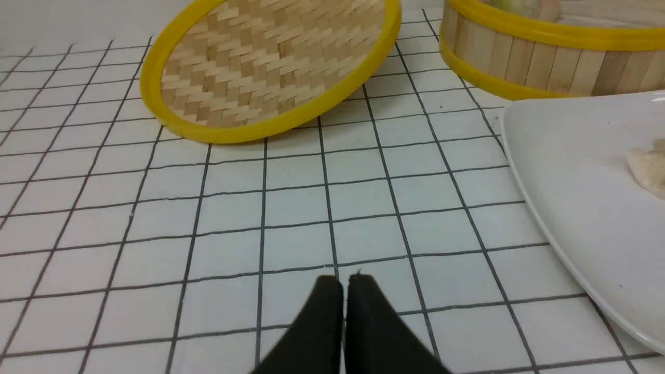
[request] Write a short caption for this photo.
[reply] A gripper hovers over a white gridded surface with yellow-rimmed woven containers and a white dish around it.
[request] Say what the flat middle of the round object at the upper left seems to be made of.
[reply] It seems to be made of woven strips of bamboo or a similar plant material.
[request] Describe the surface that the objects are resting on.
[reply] It is a white surface marked with a grid of dark lines, like tiles.
[request] how far away is the bare gridded table at pixel <291, 208> from the camera in this shot
(in centimeters) Return JSON.
[reply] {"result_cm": 34.0}
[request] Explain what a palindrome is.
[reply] A palindrome is a word or phrase that reads the same forwards and backwards, such as "level".
